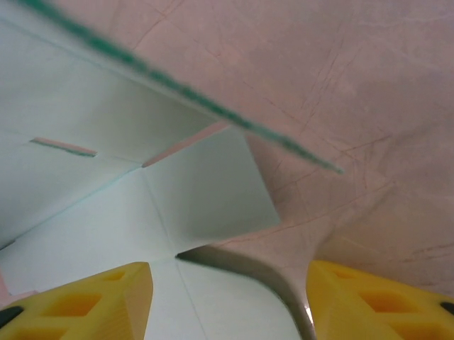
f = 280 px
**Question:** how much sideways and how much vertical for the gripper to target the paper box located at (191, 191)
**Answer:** left: 14 millimeters, then up: 15 millimeters

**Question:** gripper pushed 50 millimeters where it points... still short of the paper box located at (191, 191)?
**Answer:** no

